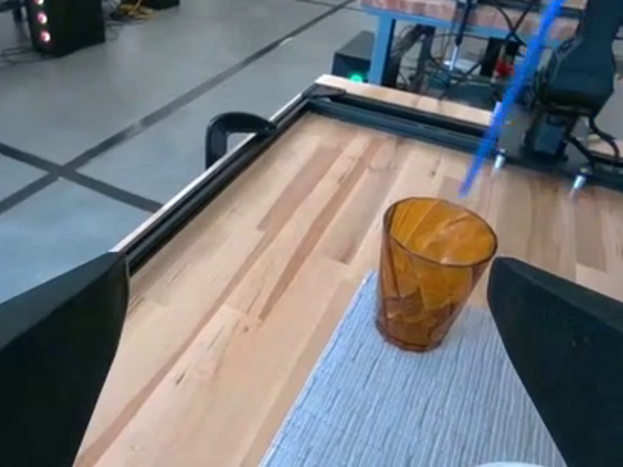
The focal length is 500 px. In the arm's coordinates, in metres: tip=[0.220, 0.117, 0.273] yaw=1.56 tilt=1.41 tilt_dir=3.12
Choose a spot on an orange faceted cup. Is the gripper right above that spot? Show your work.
Orange faceted cup: pixel (432, 272)
Going straight down, the gripper lands: below the picture
Error right in the picture ≈ 0.117 m
Error up in the picture ≈ 0.216 m
Picture right, in the arm's axes = (cos(yaw), sin(yaw)) = (cos(1.56), sin(1.56)) = (0.011, 1.000)
Picture up, in the arm's axes = (-sin(yaw), cos(yaw)) = (-1.000, 0.011)
Move = error right × picture right + error up × picture up = 0.117 × (0.011, 1.000) + 0.216 × (-1.000, 0.011) = (-0.215, 0.119) m
Target = tip + move = (0.220, 0.117) + (-0.215, 0.119) = (0.005, 0.236) m
Length of the move = √((-0.215)² + 0.119²) = 0.246 m
Lined up (within 0.02 m)? 0.246 ≥ 0.02, so no
